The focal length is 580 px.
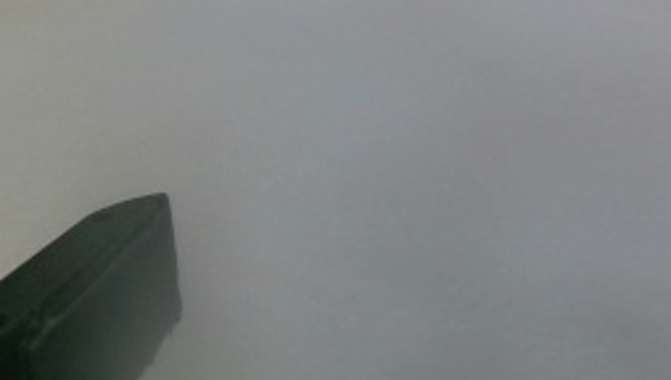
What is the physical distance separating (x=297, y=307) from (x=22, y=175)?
128 mm

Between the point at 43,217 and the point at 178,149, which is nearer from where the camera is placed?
the point at 43,217

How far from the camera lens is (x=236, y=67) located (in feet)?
0.91

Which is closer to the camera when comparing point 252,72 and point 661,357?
point 661,357

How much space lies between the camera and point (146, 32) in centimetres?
31.5

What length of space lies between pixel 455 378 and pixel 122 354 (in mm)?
92

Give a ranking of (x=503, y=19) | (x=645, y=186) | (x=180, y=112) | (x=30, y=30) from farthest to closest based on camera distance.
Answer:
1. (x=30, y=30)
2. (x=503, y=19)
3. (x=180, y=112)
4. (x=645, y=186)

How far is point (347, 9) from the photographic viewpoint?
322 mm

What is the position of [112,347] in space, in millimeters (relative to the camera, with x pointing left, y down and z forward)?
(27, 19, 74)

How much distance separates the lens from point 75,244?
0.08 meters

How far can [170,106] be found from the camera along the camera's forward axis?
25.5cm

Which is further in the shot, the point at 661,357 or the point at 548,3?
the point at 548,3

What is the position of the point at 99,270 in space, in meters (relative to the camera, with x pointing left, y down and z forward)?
(0.028, 0.010, 0.073)

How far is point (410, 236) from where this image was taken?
0.600ft

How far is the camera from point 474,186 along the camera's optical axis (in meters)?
0.20

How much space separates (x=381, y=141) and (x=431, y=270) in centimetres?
6.8

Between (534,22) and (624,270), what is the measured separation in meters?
0.17

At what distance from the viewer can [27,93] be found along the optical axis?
274 mm

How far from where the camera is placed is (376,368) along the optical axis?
0.487ft

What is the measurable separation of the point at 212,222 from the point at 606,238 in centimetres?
12.7

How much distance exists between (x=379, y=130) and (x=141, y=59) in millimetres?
136

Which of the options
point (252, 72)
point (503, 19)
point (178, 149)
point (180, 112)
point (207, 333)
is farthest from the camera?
point (503, 19)

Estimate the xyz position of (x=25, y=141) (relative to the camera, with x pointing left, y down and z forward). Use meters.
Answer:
(0.124, -0.020, 0.244)
